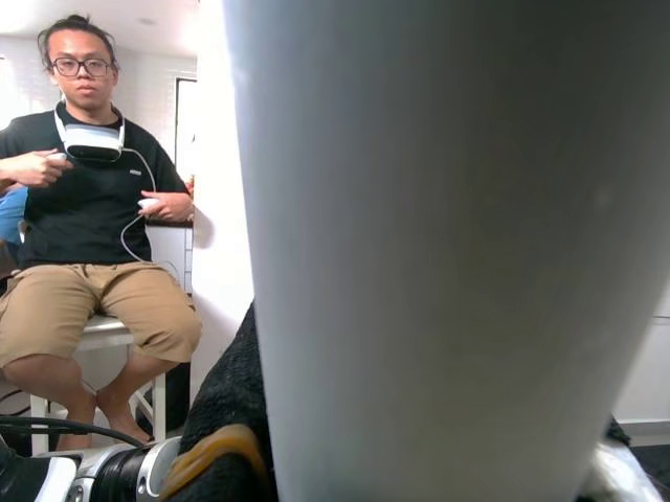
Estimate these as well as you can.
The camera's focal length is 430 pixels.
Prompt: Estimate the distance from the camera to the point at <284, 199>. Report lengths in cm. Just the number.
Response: 6.3

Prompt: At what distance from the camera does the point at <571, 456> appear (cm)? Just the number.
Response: 6.5

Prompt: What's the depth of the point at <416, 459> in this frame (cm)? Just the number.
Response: 6.4

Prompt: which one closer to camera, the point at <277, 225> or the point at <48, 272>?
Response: point at <277, 225>

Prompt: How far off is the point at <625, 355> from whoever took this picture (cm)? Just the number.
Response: 6.1

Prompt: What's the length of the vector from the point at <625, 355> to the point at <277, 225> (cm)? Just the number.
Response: 5.4

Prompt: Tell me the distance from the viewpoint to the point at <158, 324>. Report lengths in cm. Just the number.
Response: 116.0

